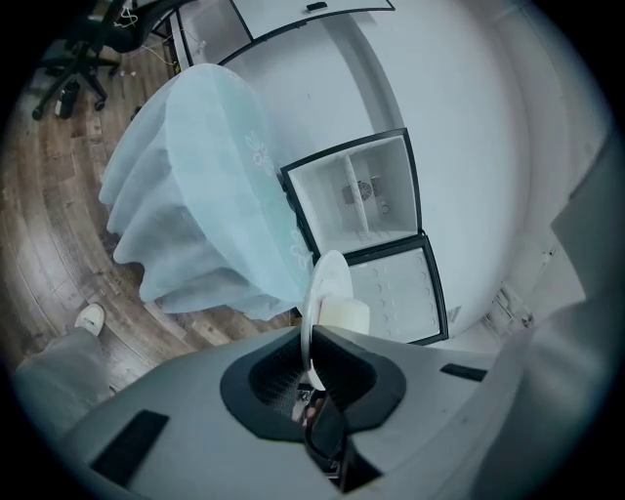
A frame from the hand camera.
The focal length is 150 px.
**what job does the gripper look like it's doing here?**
moving a white plate

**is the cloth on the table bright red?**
no, it's a pale blue color.

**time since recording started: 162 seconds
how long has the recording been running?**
it's been running for 162 seconds.

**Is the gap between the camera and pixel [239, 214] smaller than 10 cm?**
Nope

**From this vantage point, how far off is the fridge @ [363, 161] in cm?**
Around 58.5 cm

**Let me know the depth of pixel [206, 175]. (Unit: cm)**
Around 19.5 cm

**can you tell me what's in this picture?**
a fisheye view of a gripper holding a white round plate near an open box-like appliance with a white interior, beside a table with a pale blue cloth on a wood-look floor.

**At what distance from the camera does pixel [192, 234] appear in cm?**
Around 17.8 cm

